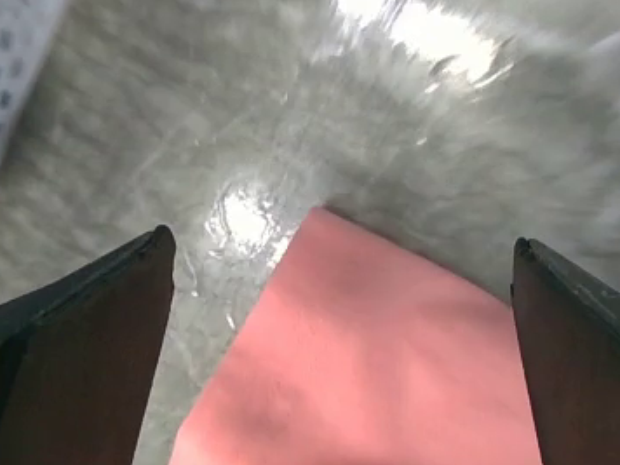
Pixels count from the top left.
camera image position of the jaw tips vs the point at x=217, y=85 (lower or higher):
lower
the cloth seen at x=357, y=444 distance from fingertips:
0.090 m
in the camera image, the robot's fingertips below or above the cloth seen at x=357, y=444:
above
